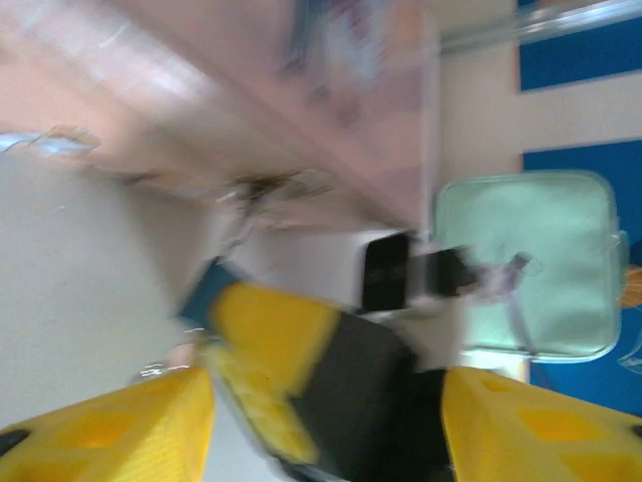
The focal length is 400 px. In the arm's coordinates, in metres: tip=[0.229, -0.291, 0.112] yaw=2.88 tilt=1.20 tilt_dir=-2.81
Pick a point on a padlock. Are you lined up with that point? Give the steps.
Padlock: pixel (206, 291)
Where the gripper would land if lowered vertically: (78, 357)
Gap right in the picture: about 0.015 m
Gap up in the picture: about 0.023 m
Picture right, in the arm's axes = (cos(yaw), sin(yaw)) = (cos(2.88), sin(2.88)) = (-0.966, 0.259)
Picture up, in the arm's axes = (-sin(yaw), cos(yaw)) = (-0.259, -0.966)
Move = gap right * picture right + gap up * picture up = 0.015 * (-0.966, 0.259) + 0.023 * (-0.259, -0.966) = (-0.020, -0.018) m
Goal = tip + move = (0.229, -0.291) + (-0.020, -0.018) = (0.209, -0.309) m
Distance to move = sqrt((-0.020)^2 + (-0.018)^2) = 0.027 m
Lined up (within 0.02 m)? 0.027 >= 0.02, so no
